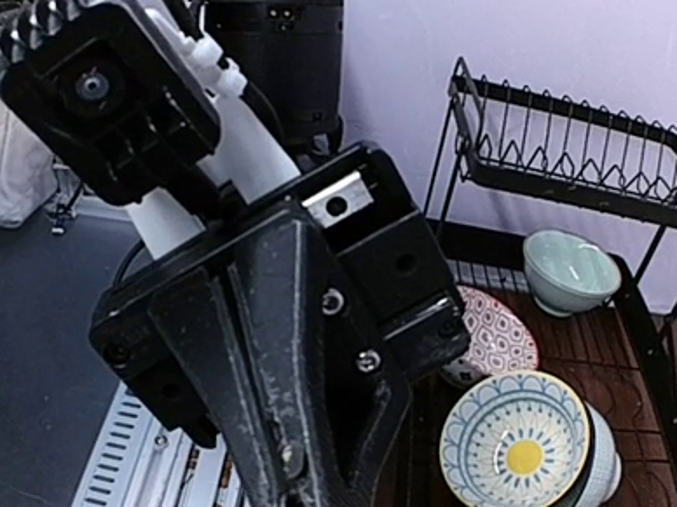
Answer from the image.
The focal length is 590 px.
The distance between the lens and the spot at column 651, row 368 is 57.1 cm.
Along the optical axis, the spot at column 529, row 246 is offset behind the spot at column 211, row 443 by 45.1 cm.
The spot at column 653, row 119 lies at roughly 59.8 cm from the camera.
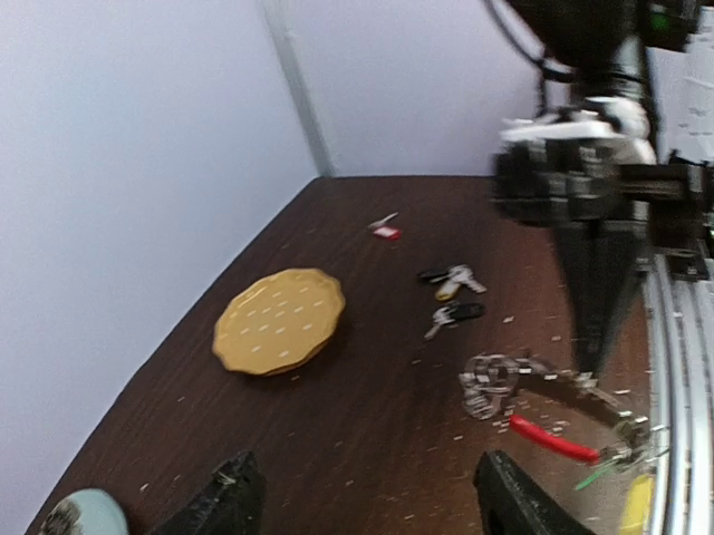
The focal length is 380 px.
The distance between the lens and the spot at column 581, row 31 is 12.3 cm.
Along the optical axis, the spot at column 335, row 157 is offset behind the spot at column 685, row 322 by 57.1 cm.
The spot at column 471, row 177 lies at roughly 71.9 cm from the camera.
